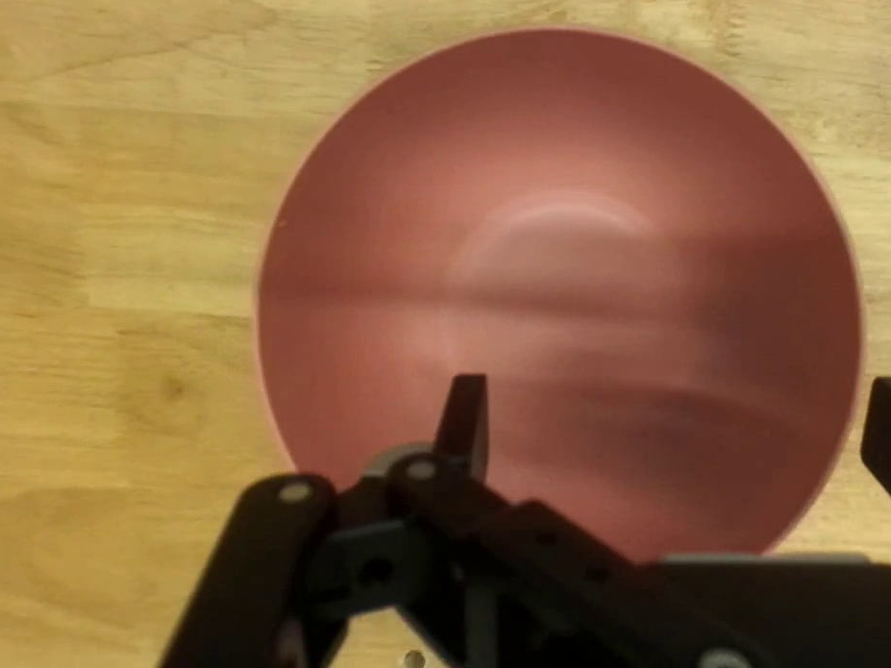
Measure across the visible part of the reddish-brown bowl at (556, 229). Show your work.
True size ≈ 16.6 cm
Edge pixels: (279, 212), (860, 354)
Size in the image = sqrt((860 - 279)^2 + (354 - 212)^2) = 598 px
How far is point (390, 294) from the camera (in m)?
0.251
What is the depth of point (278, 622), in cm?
8.2
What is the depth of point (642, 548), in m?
0.234
